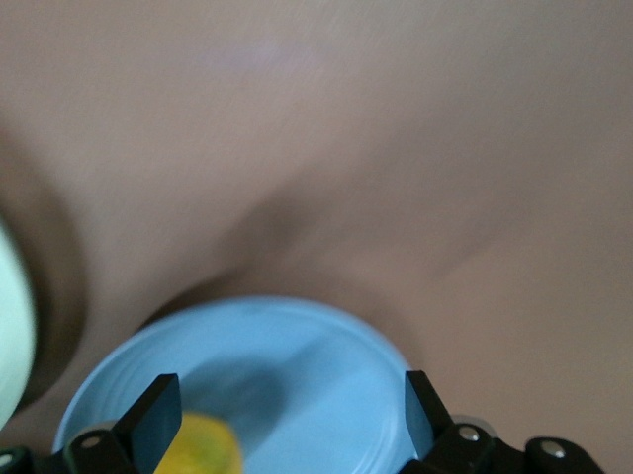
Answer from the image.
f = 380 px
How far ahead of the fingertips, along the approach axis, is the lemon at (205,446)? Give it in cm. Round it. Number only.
4
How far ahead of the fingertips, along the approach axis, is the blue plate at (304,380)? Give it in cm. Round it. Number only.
5
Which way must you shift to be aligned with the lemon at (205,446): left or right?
left
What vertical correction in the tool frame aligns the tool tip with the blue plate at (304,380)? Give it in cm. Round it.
3 down
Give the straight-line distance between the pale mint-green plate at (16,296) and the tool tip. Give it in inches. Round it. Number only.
5
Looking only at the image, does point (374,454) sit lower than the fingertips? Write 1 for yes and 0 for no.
1
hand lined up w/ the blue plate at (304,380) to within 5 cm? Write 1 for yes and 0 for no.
1
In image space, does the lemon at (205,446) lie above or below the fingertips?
below
